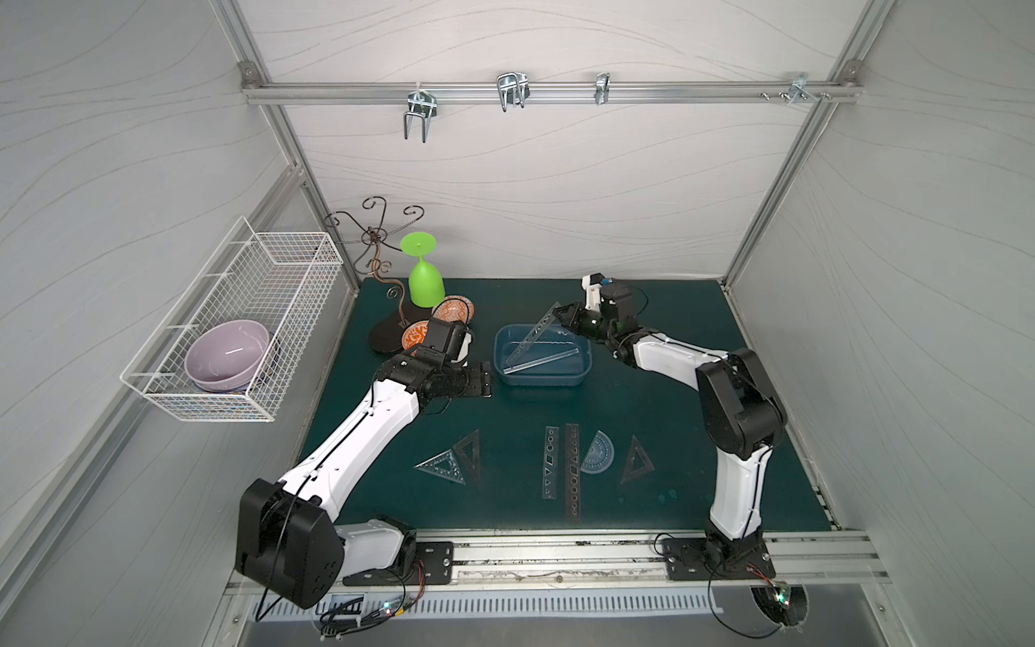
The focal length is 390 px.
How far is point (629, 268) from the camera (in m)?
1.23
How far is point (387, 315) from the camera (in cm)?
112.1
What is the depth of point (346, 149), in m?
0.93
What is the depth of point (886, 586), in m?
0.74
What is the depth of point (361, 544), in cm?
53.8
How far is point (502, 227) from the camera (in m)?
1.12
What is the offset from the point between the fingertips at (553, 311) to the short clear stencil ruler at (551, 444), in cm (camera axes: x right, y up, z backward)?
-0.9, -30.6, 5.9
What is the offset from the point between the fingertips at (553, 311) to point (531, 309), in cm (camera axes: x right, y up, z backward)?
-5.3, 0.9, -16.8
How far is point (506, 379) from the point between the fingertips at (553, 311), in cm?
21.0
